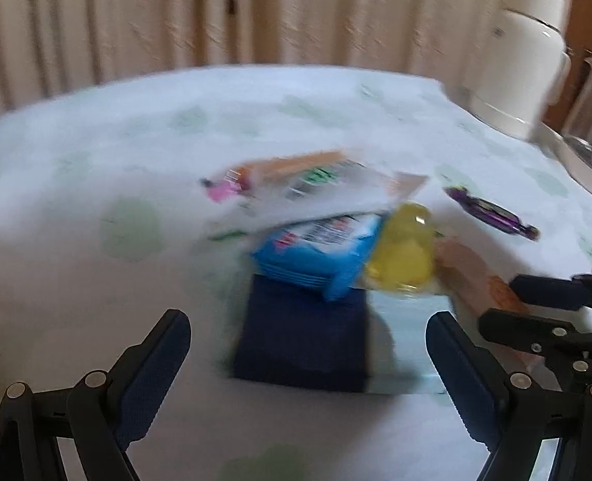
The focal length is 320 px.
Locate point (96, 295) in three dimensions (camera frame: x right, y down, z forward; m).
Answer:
(-0.118, 0.034, 0.159)

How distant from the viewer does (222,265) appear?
184mm

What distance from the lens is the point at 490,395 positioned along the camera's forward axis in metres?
0.062

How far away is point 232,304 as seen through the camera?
0.165 metres

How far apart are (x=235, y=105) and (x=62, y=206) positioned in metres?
0.221

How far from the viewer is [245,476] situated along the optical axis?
0.104 metres

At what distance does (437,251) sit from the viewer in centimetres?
18.8

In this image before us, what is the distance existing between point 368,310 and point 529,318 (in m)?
0.084

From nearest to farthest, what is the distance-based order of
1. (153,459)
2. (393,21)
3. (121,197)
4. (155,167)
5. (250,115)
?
(153,459), (121,197), (155,167), (250,115), (393,21)

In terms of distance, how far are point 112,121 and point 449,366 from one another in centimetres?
39.0

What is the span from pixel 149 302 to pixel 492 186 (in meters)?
0.308

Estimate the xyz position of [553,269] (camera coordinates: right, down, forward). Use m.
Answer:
(0.207, 0.027, 0.193)

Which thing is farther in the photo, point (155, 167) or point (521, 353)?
point (155, 167)

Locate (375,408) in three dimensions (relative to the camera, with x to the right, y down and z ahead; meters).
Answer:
(0.036, 0.078, 0.129)

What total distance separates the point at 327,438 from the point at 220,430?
0.046 meters

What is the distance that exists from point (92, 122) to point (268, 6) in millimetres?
569

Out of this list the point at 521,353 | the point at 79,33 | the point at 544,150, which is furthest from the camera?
the point at 79,33

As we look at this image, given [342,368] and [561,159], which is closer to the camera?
[342,368]

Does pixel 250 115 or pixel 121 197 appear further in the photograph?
pixel 250 115

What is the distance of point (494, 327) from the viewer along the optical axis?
13.8 cm

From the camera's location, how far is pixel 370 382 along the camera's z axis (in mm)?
126

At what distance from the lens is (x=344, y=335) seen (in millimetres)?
138

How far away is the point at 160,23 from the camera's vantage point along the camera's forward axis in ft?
2.011
